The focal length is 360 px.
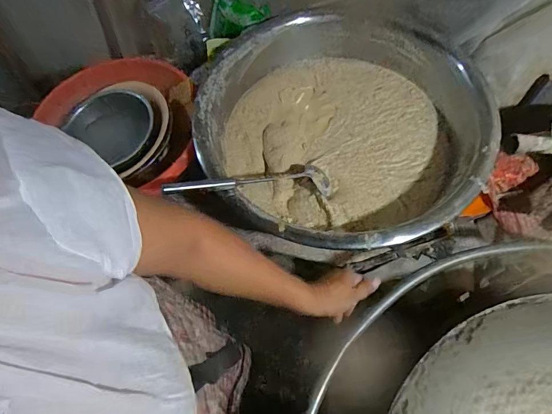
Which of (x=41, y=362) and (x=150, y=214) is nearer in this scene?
(x=41, y=362)

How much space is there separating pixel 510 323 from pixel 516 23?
1.967ft

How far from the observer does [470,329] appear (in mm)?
518

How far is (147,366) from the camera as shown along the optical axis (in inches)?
10.60

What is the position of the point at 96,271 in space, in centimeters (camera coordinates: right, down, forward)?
(-11.8, 4.2, 23.7)

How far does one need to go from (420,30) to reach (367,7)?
135mm

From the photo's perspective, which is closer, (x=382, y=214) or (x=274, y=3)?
(x=382, y=214)

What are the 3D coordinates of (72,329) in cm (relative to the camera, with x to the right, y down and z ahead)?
(-12.6, 7.6, 22.5)

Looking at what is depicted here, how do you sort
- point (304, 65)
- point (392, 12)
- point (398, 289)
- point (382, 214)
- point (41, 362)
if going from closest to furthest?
point (41, 362) < point (398, 289) < point (382, 214) < point (392, 12) < point (304, 65)

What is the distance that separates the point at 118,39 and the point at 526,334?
120.1cm

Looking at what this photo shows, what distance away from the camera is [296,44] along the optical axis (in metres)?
0.906

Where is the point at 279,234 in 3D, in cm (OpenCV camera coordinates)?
(0.7, 4.8, 64.0)

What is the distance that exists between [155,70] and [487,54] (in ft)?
2.446

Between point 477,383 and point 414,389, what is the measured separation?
8.5 cm

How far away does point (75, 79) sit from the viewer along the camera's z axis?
2.889 ft

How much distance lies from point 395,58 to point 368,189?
0.374 meters

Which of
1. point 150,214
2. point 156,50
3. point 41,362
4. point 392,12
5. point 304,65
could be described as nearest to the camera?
point 41,362

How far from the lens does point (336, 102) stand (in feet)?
2.855

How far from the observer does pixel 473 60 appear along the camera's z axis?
806 millimetres

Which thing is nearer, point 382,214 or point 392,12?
point 382,214

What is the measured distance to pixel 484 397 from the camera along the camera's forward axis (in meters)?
0.478

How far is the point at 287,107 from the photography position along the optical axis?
869 mm

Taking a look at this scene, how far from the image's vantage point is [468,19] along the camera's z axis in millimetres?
771
